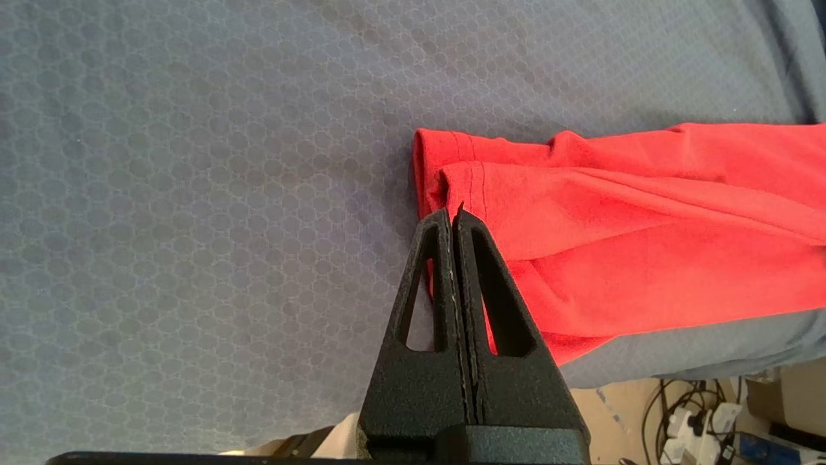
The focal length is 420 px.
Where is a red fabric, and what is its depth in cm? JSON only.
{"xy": [655, 262], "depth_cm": 26.4}
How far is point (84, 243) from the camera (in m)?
0.148
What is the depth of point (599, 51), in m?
0.261
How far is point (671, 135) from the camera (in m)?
0.265
